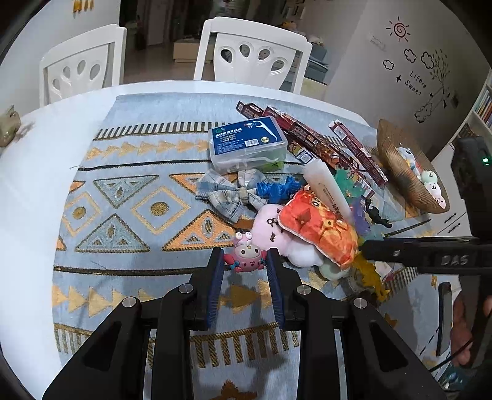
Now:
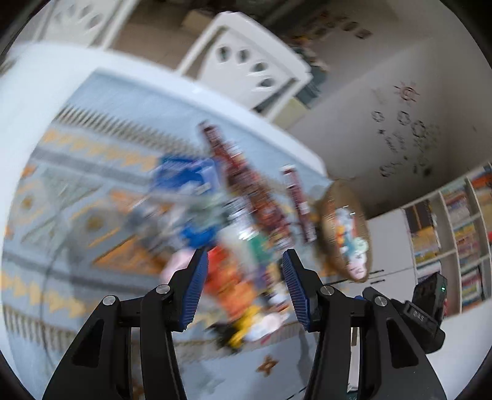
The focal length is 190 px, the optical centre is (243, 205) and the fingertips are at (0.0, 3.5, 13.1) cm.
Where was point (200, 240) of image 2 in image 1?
[279, 195]
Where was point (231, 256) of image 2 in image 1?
[319, 193]
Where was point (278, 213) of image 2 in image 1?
[345, 157]
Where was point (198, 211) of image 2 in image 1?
[267, 171]
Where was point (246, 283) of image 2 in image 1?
[345, 223]
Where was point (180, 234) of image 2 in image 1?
[257, 193]
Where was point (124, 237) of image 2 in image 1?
[195, 213]
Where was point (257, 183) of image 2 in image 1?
[313, 133]
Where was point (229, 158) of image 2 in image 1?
[278, 118]
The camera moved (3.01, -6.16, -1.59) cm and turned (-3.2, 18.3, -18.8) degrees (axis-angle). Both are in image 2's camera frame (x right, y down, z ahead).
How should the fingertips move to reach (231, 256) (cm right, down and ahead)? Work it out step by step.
In image 1: (319, 193)
Lens distortion: small
With the camera's turn undone = (319, 193) rotated by (3.2, -18.3, 18.8) degrees = (257, 198)
Disparity in y = 198 - 256 = -58 px
Pixels from centre = 198 - 205 = -7 px
Depth = (focal length * move down - pixels from centre * move ahead) / disparity = (190 * (-6.16) - (-7) * (-1.59)) / (-58) = (-1170.4 - 11.13) / (-58) = -1181.53 / (-58) = 20.4 cm
Right of the camera = (x - centre x) * depth / focal length = (231 - 243) * 20.4 / 190 = -1.3 cm
Down from the camera = (y - centre y) * depth / focal length = (256 - 205) * 20.4 / 190 = 5.5 cm
From the fingertips = (right, down, depth) - fingertips = (-1.3, 5.5, 20.4) - (0.0, 3.5, 13.1) = (-1.3, 2.0, 7.3) cm
Would the fingertips close on that exact spot? no
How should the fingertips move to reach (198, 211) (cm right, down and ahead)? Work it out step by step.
In image 1: (267, 171)
Lens distortion: small
With the camera's turn undone = (267, 171) rotated by (3.2, -18.3, 18.8) degrees = (218, 160)
Disparity in y = 160 - 211 = -51 px
Pixels from centre = 160 - 205 = -45 px
Depth = (focal length * move down - pixels from centre * move ahead) / disparity = (190 * (-6.16) - (-45) * (-1.59)) / (-51) = (-1170.4 - 71.55) / (-51) = -1241.95 / (-51) = 24.4 cm
Right of the camera ~ -6.0 cm
Down from the camera ~ 0.8 cm
From the fingertips = (right, down, depth) - fingertips = (-6.0, 0.8, 24.4) - (0.0, 3.5, 13.1) = (-6.0, -2.7, 11.3) cm
Would the fingertips close on that exact spot? no
